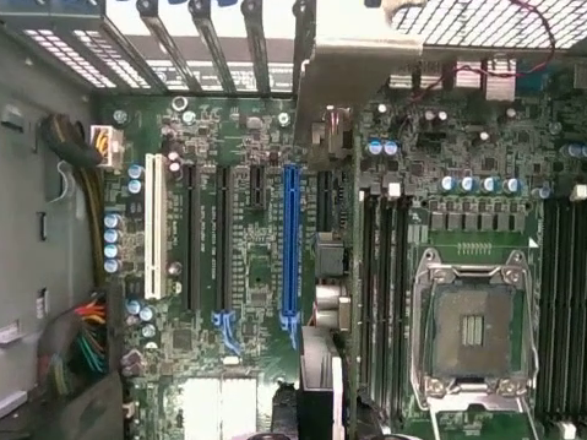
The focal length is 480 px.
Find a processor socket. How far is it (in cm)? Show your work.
Location: (469, 329)
Opposite edges: (473, 265), (473, 394)
Apparent span = 394 − 265 = 129 px
True span ≈ 8.1 cm
Distance = focal length × true span ÷ apparent span = 480 × 8.1 ÷ 129 = 30.1 cm
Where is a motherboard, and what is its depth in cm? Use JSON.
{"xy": [472, 200], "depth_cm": 30.2}
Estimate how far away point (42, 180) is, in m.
0.239
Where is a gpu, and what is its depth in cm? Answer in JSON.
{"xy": [324, 379], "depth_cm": 13.1}
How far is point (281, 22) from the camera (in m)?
0.196
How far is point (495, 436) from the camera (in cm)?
31.0
